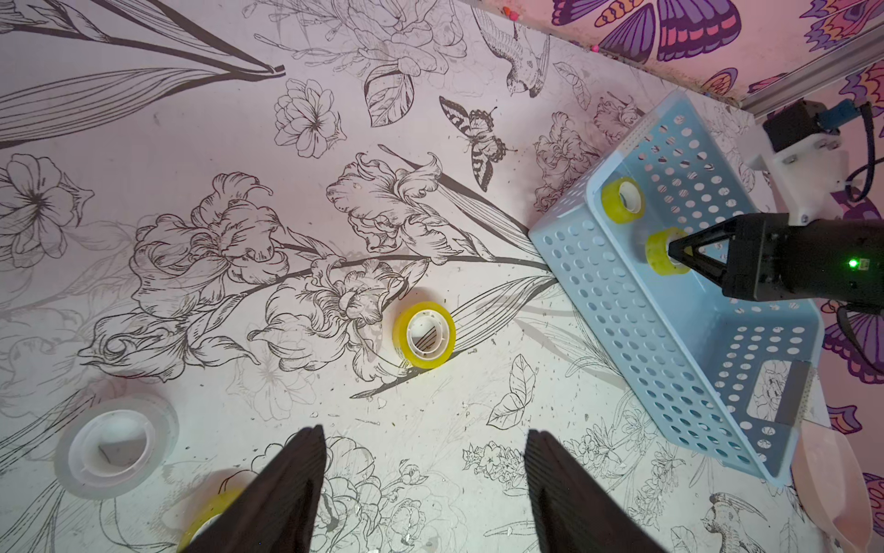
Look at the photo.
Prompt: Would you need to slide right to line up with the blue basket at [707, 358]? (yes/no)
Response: Yes

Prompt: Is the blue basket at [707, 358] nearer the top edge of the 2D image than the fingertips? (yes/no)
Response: Yes

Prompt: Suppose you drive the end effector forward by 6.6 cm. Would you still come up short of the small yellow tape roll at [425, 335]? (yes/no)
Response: Yes

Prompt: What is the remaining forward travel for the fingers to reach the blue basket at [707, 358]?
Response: Around 22.2 cm

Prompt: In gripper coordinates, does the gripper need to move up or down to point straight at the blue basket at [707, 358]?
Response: Down

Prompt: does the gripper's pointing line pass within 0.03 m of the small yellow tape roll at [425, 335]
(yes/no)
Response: No

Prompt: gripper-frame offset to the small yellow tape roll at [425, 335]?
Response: 0.2 cm to the left / 7.1 cm down / 14.3 cm forward

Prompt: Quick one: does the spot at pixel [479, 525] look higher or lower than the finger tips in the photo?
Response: Lower

